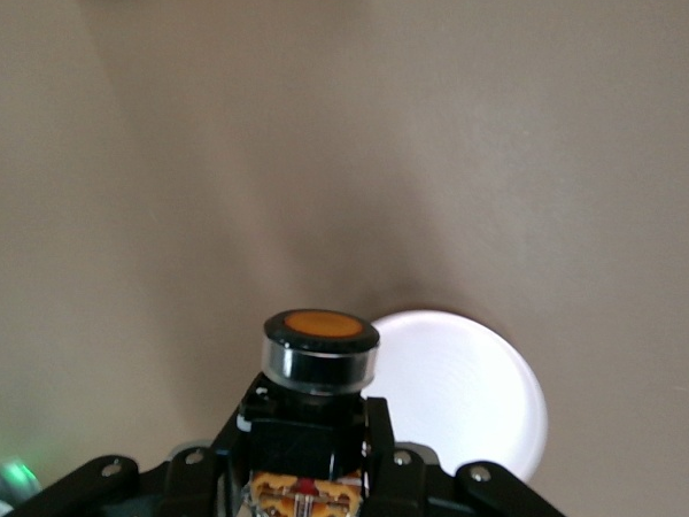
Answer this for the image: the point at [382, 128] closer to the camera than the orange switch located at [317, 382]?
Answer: No
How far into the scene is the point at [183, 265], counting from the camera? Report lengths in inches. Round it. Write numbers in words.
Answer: Seventeen inches
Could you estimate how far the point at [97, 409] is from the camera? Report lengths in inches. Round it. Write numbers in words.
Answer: Eighteen inches
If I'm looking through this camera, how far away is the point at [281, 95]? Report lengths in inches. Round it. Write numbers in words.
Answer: Fifteen inches
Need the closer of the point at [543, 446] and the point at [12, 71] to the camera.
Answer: The point at [543, 446]
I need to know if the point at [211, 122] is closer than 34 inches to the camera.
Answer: Yes
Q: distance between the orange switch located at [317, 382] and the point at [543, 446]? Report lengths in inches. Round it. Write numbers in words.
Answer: Thirteen inches
